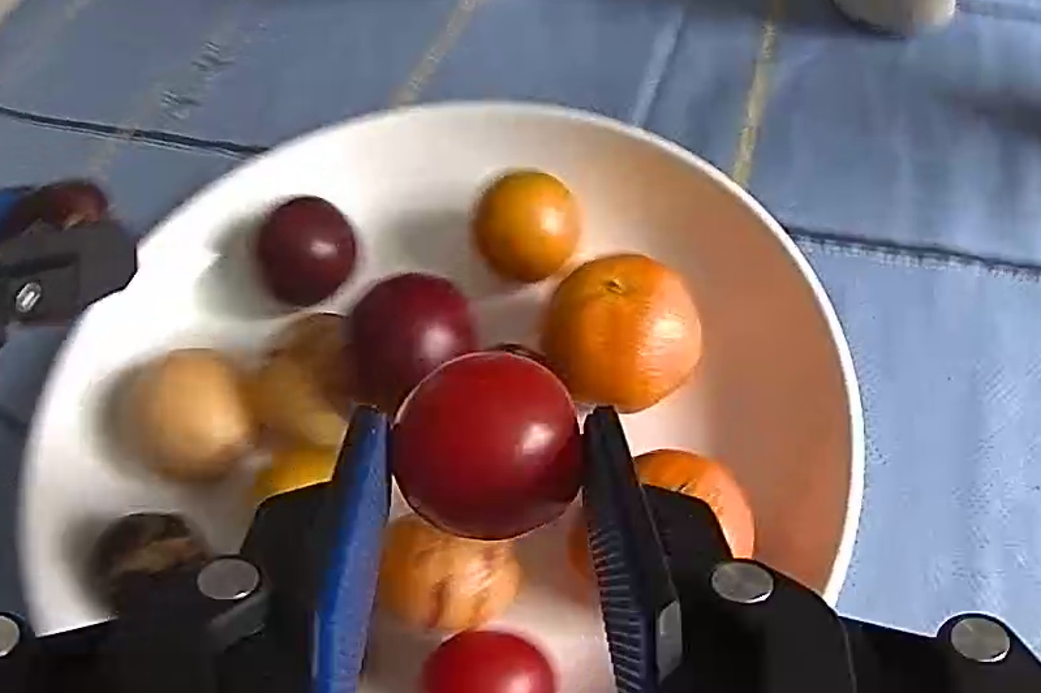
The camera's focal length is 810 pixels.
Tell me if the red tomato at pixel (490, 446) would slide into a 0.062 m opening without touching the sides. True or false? True.
